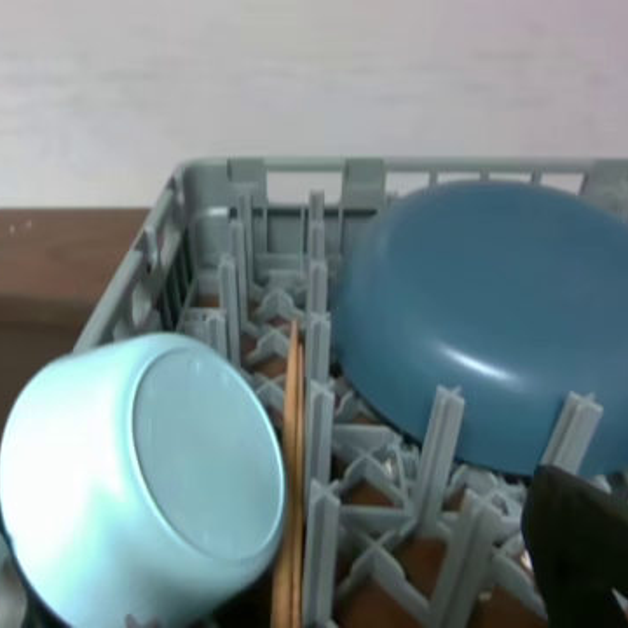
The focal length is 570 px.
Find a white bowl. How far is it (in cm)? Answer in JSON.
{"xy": [142, 480], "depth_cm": 17.9}
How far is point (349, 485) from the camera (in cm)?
29.0
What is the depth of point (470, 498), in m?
0.191
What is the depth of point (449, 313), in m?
0.275
